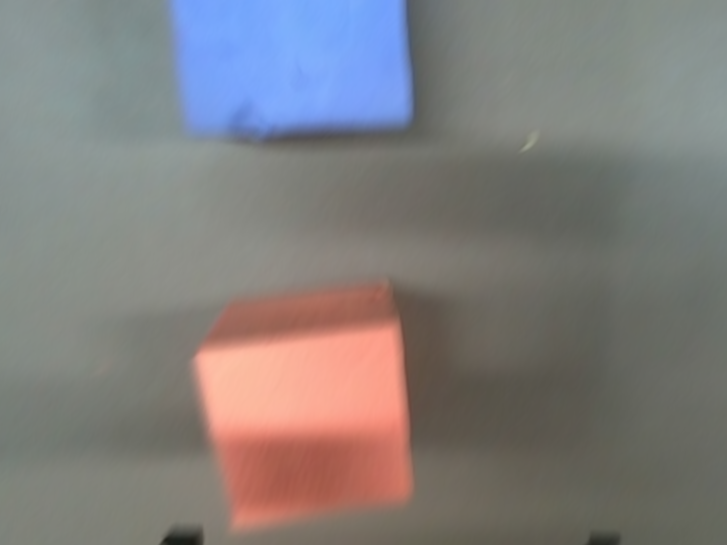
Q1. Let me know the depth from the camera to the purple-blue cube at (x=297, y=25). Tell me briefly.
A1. I'd say 18.2 cm.

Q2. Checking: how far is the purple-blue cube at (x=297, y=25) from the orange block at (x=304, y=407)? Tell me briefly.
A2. They're about 10.6 cm apart.

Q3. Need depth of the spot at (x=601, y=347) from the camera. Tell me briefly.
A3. It's 26.1 cm away.

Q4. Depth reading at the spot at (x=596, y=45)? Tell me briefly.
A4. Approximately 23.7 cm.

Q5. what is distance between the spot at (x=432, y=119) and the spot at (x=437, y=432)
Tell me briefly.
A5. 12.6 cm or so.

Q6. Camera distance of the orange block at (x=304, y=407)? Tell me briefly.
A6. Around 19.2 cm.

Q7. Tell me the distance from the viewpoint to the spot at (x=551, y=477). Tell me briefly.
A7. Roughly 27.2 cm.

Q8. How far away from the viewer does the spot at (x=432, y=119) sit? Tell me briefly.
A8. I'd say 24.1 cm.

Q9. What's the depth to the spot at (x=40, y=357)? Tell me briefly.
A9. Somewhere near 25.3 cm.

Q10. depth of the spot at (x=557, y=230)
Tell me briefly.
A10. Maybe 25.1 cm.

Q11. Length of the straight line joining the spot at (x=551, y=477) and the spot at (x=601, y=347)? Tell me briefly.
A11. Approximately 6.3 cm.

